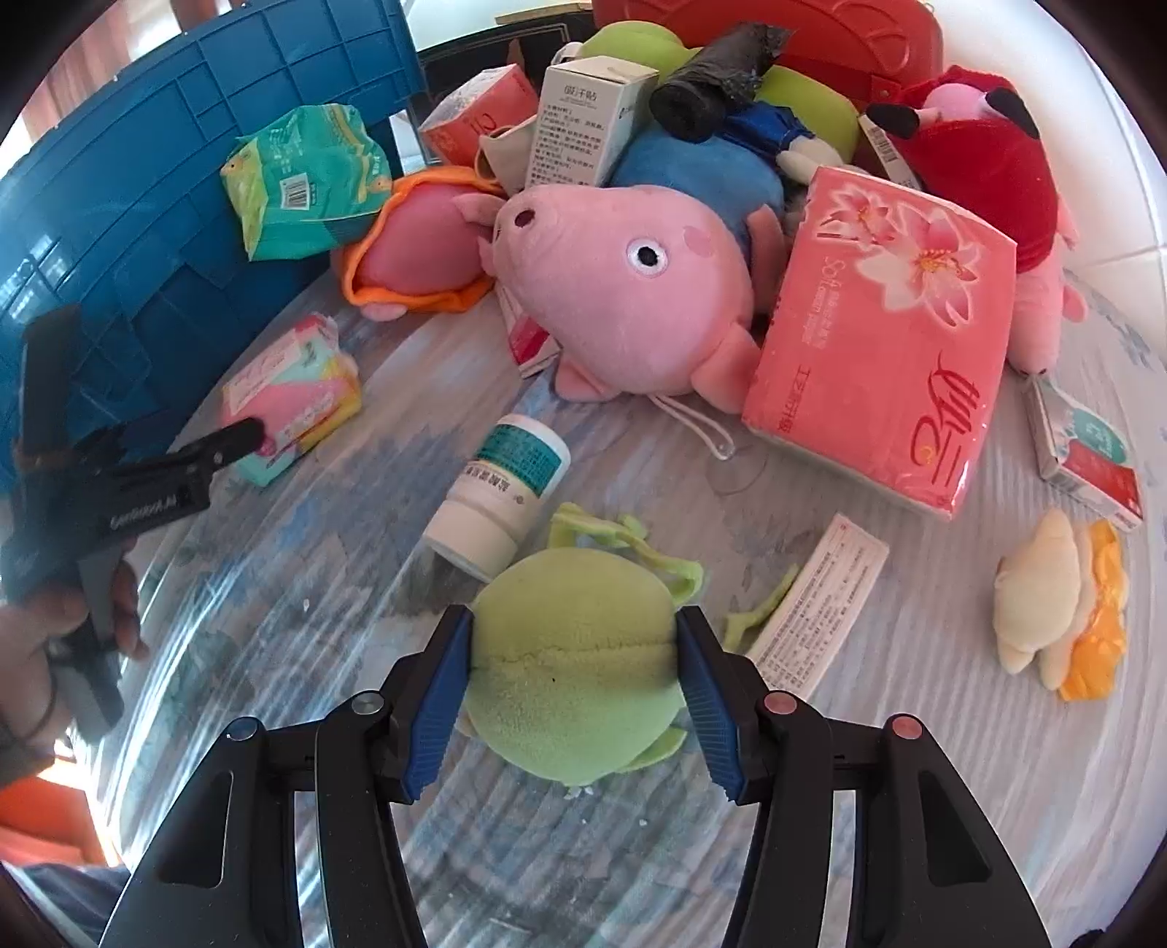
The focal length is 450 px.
> In image terms, which way, left or right, should the gripper shift to go from the round green plush at [573, 693] over to the green packet at [310, 182]?
left
> An arrow in the image starts at the pink pig plush at [638, 278] and ends at the green packet at [310, 182]. Ignoring vertical movement, which way does it point, right or left?
left
> If the robot must leave behind whichever item appears nearer the bottom of the photo, which of the green packet at [310, 182] or the white bottle at [488, 511] does it take?
the green packet
